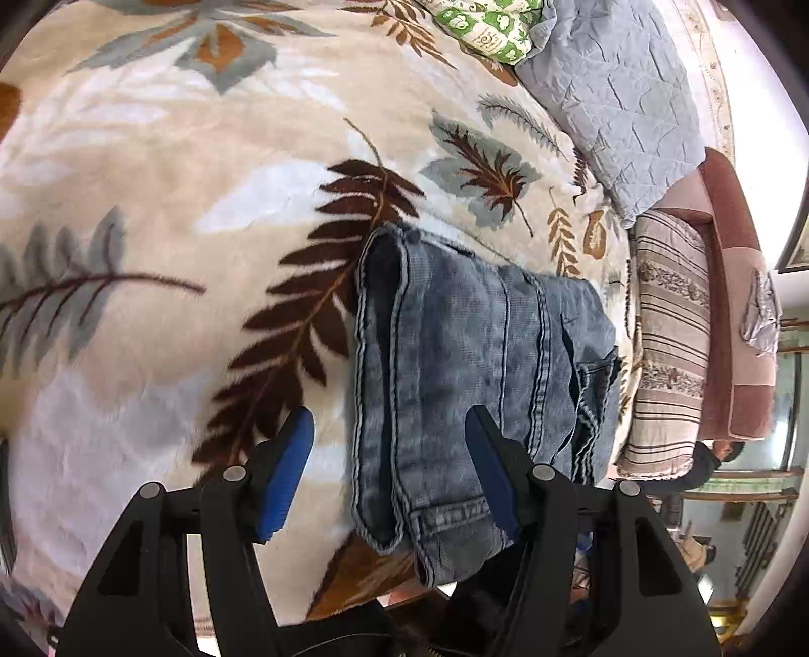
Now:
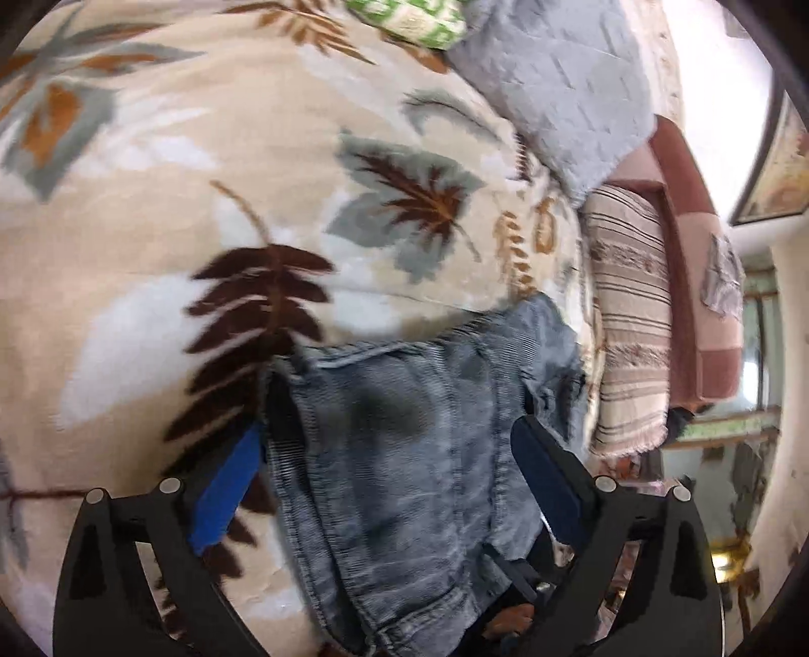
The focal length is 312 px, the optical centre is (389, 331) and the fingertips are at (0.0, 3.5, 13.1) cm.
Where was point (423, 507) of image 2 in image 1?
[474, 388]
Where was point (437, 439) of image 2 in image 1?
[491, 321]
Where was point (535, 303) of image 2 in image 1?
[579, 285]
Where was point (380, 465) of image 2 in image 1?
[446, 327]
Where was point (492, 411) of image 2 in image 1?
[536, 326]
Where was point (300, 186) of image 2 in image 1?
[403, 138]
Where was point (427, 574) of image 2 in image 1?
[465, 467]
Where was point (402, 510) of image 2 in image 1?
[457, 381]
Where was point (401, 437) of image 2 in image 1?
[464, 305]
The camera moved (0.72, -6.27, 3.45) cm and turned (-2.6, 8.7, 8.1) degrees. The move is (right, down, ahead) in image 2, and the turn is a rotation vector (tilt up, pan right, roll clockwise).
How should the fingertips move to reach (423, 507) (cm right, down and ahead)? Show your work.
Same point in image 1: (474, 388)
Lens distortion: too large to triangulate
Depth by eye ~ 12.5 cm
Right of the camera ~ 1.6 cm
Down from the camera ~ 8.0 cm
Offset = (right, down, depth) - fingertips = (1.6, 8.0, 12.5) - (0.0, 3.5, 13.1) = (1.6, 4.5, -0.6) cm
Between the fingers? no
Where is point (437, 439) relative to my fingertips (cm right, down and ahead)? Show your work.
Same point in image 1: (491, 321)
Lens distortion: small
With the camera's turn undone = (491, 321) rotated by (2.6, -8.7, -8.1) degrees = (438, 297)
Disparity in y = 297 - 439 = -142 px
Pixels from centre = 297 - 331 = -34 px
Depth = (focal length * move down - pixels from centre * move ahead) / disparity = (312 * (-6.27) - (-34) * 3.45) / (-142) = (-1956.24 - (-117.3)) / (-142) = -1838.94 / (-142) = 13.0 cm
Right of the camera ~ 2.1 cm
Down from the camera ~ 4.7 cm
Offset = (right, down, depth) - fingertips = (2.1, 4.7, 13.0) - (0.0, 3.5, 13.1) = (2.1, 1.2, -0.1) cm
Between the fingers? maybe
